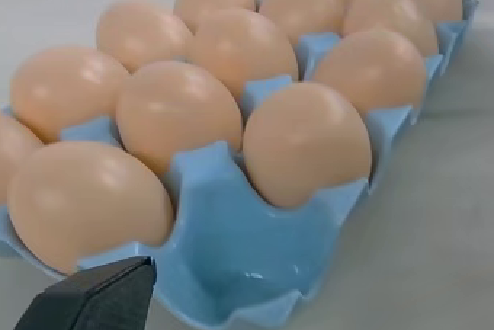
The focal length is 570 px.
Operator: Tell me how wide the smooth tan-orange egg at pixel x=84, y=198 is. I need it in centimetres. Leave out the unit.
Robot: 4
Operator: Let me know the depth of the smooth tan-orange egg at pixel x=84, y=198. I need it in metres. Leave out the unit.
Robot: 0.14
